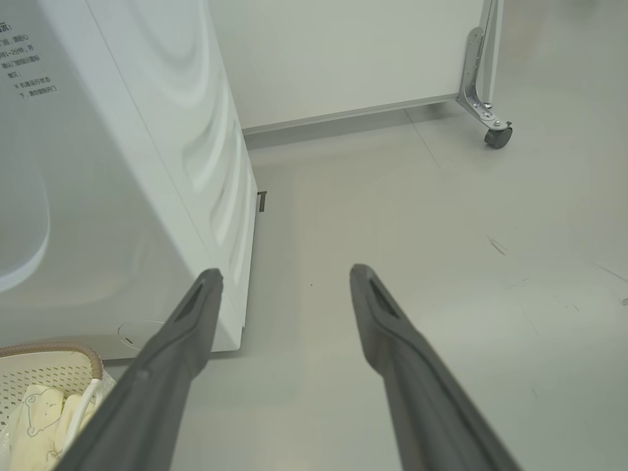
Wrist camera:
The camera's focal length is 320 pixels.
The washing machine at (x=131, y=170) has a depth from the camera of 25.4 cm.
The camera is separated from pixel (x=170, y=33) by 35.0 cm.
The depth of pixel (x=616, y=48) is 114.9 cm.
